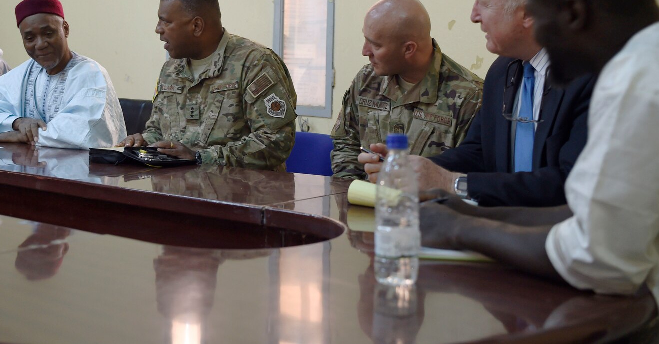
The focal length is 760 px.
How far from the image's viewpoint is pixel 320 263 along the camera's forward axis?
1.36m

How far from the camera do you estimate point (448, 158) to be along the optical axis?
255 cm

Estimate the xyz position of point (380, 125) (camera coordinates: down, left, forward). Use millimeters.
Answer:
(-182, -196, 2976)

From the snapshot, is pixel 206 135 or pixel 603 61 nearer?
pixel 603 61

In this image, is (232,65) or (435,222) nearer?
(435,222)

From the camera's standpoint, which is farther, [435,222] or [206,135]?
[206,135]

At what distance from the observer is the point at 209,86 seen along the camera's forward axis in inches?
132

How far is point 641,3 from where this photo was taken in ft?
4.07

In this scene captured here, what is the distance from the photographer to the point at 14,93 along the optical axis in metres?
3.87

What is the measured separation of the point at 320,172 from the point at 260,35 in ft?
5.24

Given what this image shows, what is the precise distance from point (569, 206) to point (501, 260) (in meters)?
0.15

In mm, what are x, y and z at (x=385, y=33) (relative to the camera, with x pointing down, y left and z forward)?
(-504, -203, 2775)

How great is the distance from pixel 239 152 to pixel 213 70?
448 mm

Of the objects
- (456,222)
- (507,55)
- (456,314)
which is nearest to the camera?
(456,314)

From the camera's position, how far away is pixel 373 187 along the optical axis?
1.93 metres

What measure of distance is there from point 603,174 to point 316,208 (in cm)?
92

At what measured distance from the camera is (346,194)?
2141 mm

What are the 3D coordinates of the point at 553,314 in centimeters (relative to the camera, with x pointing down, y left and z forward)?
(20, -32, 111)

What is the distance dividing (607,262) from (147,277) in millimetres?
707

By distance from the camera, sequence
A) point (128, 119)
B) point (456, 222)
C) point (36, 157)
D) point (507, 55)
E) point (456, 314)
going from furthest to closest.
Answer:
point (128, 119) → point (36, 157) → point (507, 55) → point (456, 222) → point (456, 314)

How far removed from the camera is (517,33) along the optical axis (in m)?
2.23

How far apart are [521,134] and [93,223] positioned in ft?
4.34

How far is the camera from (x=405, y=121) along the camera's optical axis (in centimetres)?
292
